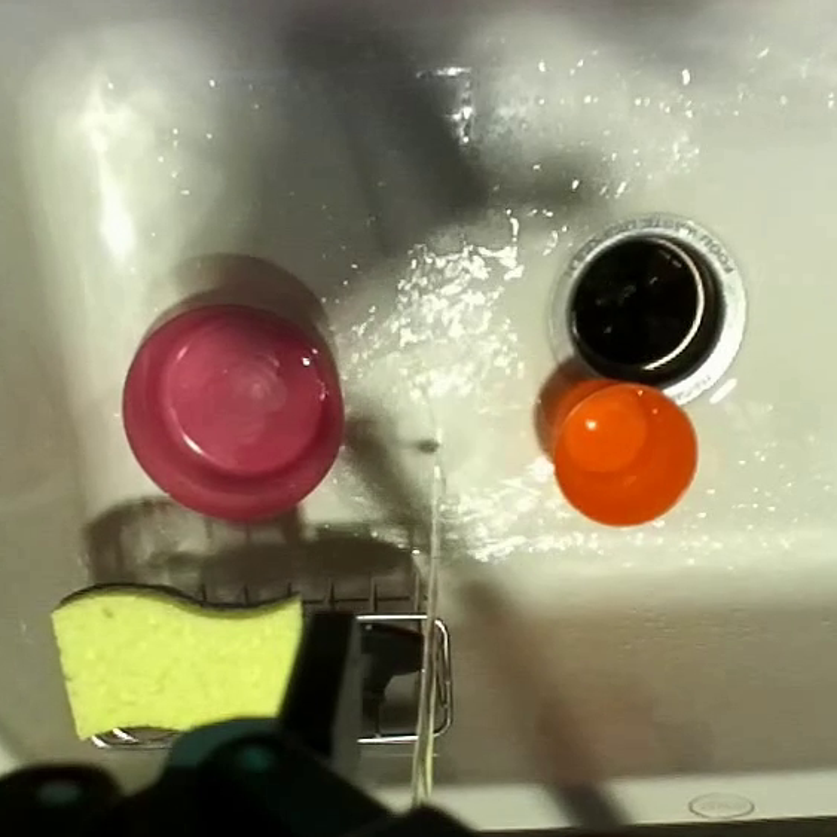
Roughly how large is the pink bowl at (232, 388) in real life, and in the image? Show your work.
Real size ≈ 12.2 cm
Edge pixels: (133, 361), (332, 461)
Apparent size = √((332 - 133)² + (461 - 361)²) = 223 px
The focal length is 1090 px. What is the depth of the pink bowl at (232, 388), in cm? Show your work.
Distance = focal length · real size / apparent size = 1090 · 12.2 / 223 = 59.6 cm
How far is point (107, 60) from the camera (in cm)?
55.0
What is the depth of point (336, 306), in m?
0.620
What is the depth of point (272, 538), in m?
0.657
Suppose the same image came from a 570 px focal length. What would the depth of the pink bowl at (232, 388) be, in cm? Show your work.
Distance = focal length · real size / apparent size = 570 · 12.2 / 223 = 31.2 cm
